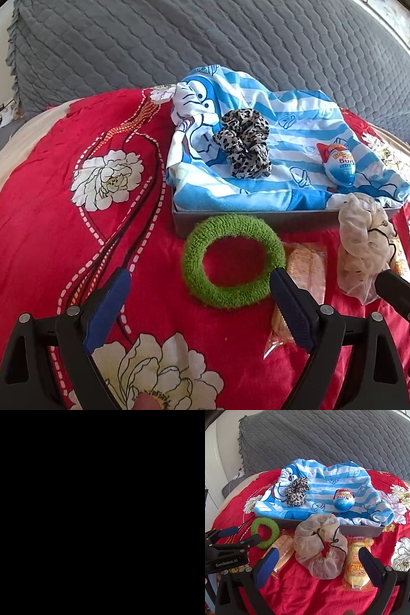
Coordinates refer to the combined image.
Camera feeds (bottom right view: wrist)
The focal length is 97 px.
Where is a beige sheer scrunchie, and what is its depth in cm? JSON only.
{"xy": [307, 541], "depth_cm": 13.6}
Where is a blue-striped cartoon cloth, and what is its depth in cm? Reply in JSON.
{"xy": [328, 484], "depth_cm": 32.6}
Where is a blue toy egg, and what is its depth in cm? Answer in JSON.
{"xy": [344, 501], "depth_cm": 20.5}
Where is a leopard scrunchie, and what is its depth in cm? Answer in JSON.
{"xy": [296, 493], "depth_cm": 24.9}
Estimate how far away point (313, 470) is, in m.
0.309
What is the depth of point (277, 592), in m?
0.127
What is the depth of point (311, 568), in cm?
14.0
